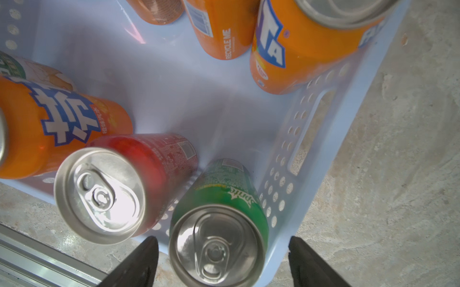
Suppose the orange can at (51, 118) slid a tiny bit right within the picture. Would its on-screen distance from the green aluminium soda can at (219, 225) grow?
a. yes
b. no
b
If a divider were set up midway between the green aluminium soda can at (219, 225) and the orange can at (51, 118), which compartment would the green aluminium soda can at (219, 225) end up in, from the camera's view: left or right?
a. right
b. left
a
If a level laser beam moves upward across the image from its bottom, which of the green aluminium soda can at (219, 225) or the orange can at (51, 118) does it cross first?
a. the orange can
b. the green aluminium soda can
b
